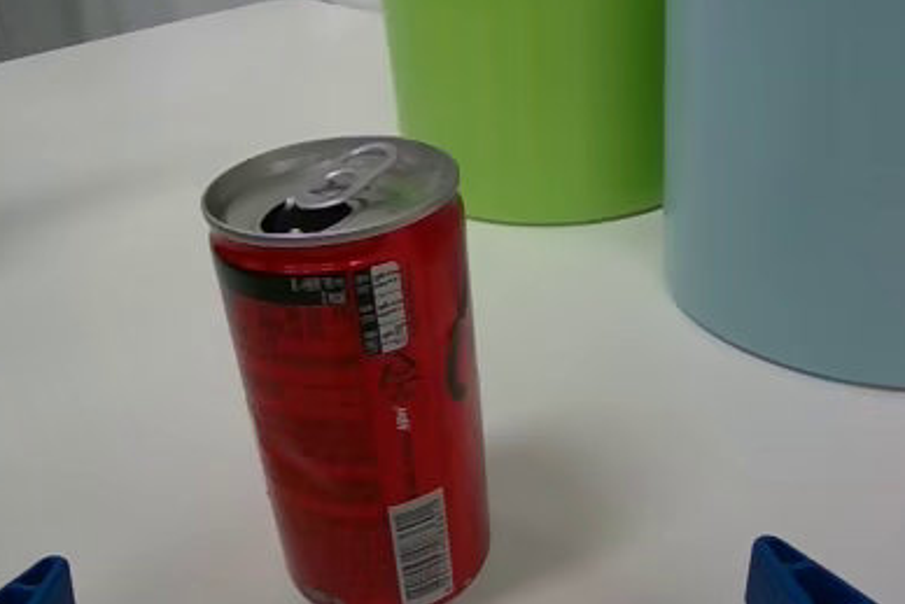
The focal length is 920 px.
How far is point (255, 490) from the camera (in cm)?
26.5
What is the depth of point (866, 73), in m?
0.23
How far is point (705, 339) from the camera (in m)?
0.31
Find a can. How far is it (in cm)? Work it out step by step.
Location: (353, 381)
Opposite edges: (247, 405), (475, 357)
Span in pixels = √((475 − 247)² + (405 − 357)²) = 233 px
Physical span ≈ 4.9 cm
Distance = focal length × physical span / span in pixels = 920 × 4.9 / 233 = 19.3 cm
